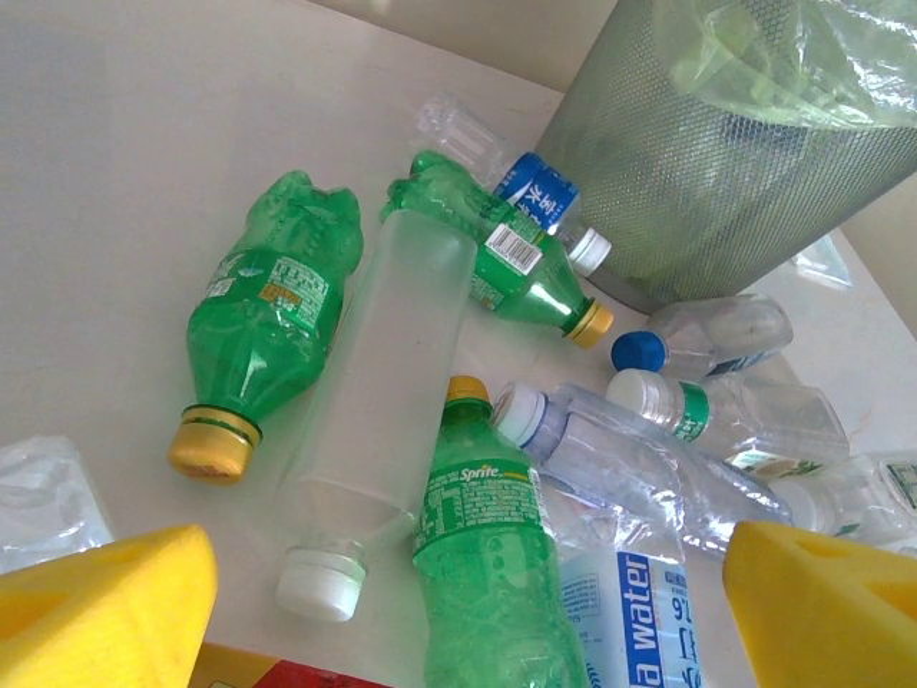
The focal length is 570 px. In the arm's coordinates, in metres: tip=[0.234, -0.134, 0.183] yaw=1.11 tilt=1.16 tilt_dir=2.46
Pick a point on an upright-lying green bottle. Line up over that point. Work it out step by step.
Upright-lying green bottle: at (523, 280)
Spot straight below the gripper: (300, 663)
Gap right in the picture: about 0.095 m
Gap up in the picture: about 0.204 m
Picture right, in the arm's axes = (cos(yaw), sin(yaw)) = (cos(1.11), sin(1.11)) = (0.445, 0.896)
Picture up, in the arm's axes = (-sin(yaw), cos(yaw)) = (-0.896, 0.445)
Move = gap right * picture right + gap up * picture up = 0.095 * (0.445, 0.896) + 0.204 * (-0.896, 0.445) = (-0.141, 0.176) m
Target = tip + move = (0.234, -0.134) + (-0.141, 0.176) = (0.093, 0.042) m
Length of the move = sqrt((-0.141)^2 + 0.176^2) = 0.226 m
Lined up to begin with (within 0.02 m)? 0.226 >= 0.02, so no
